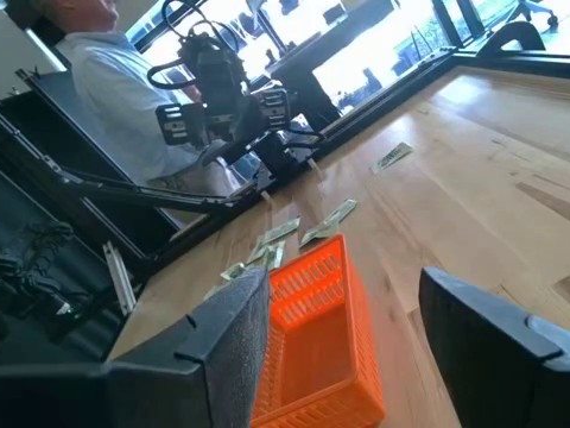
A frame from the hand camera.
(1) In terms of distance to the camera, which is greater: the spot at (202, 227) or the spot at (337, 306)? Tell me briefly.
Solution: My answer is the spot at (202, 227).
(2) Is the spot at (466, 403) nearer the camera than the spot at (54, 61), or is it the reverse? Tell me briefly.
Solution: the spot at (466, 403)
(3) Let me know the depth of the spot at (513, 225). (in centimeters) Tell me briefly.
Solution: Somewhere near 29cm.
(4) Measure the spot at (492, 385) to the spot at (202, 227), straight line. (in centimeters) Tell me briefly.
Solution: 73cm
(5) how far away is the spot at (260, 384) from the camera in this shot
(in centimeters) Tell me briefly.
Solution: That's 30cm.
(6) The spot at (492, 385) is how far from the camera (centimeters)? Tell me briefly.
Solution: About 7cm from the camera.
